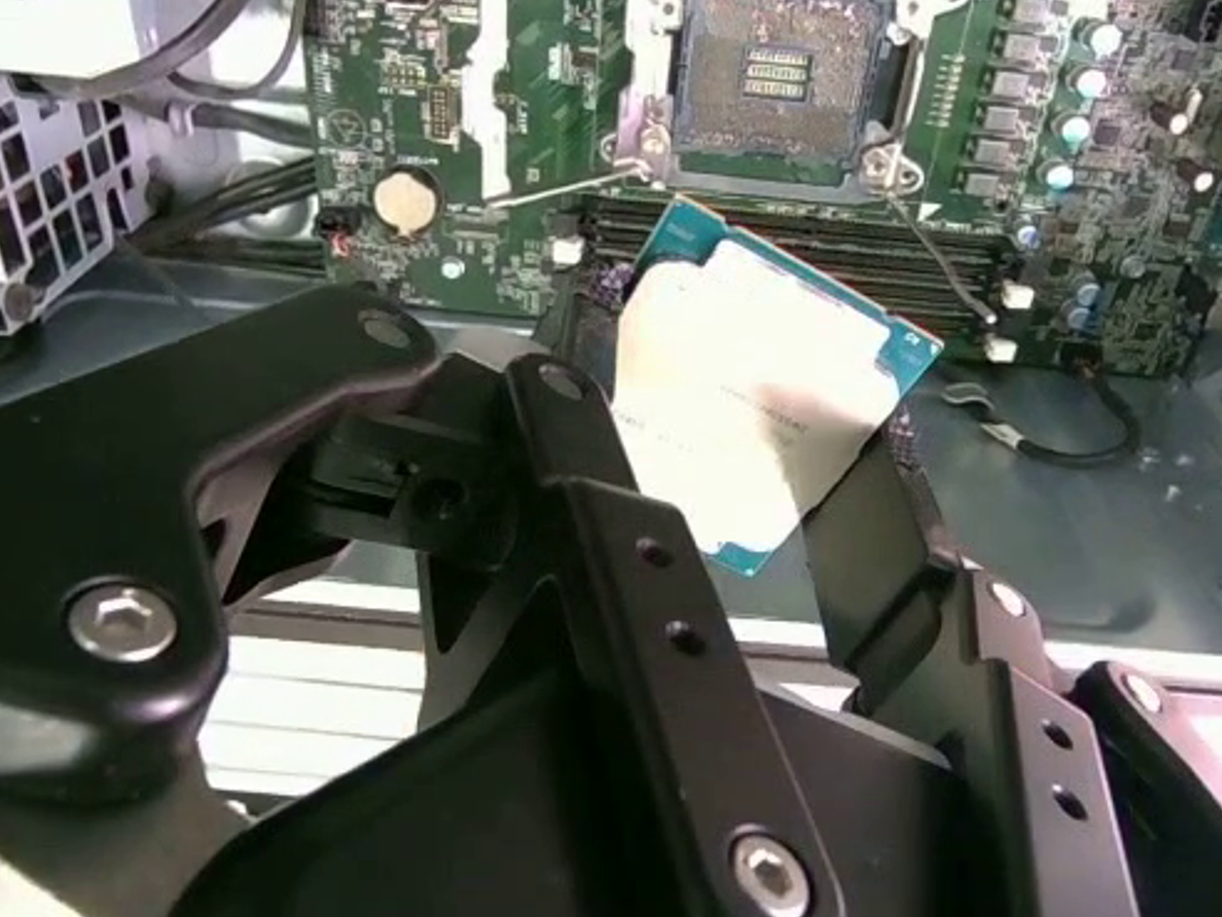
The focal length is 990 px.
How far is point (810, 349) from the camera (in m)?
0.143
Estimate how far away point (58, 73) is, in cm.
22.1
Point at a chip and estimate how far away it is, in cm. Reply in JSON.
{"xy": [781, 63], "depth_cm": 29.1}
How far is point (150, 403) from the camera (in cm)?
8.3
